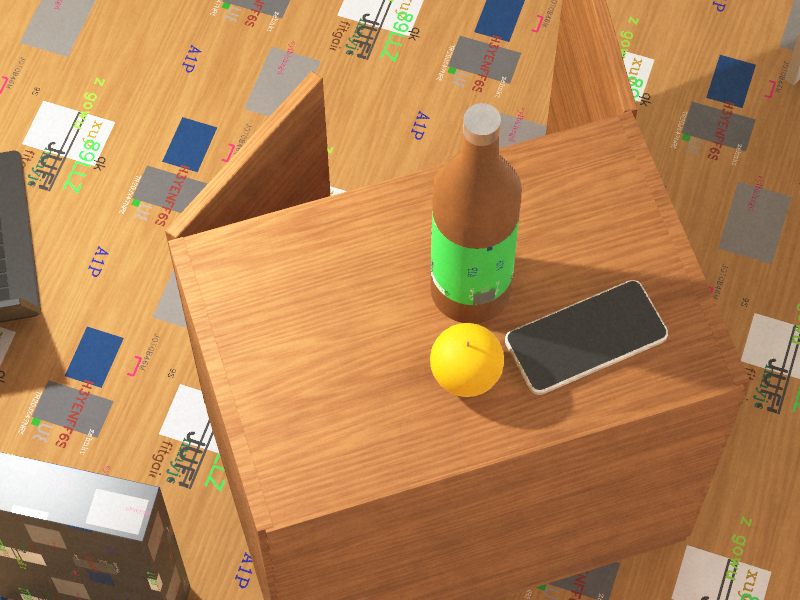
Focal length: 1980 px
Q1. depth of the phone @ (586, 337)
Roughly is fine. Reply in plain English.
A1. Roughly 1.8 m from the viewpoint.

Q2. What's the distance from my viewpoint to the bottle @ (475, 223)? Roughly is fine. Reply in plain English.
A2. It's 1.7 m away.

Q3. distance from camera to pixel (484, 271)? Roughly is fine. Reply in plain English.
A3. I'd say 1.7 m.

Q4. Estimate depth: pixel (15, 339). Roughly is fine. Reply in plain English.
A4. Depth: 2.3 m.

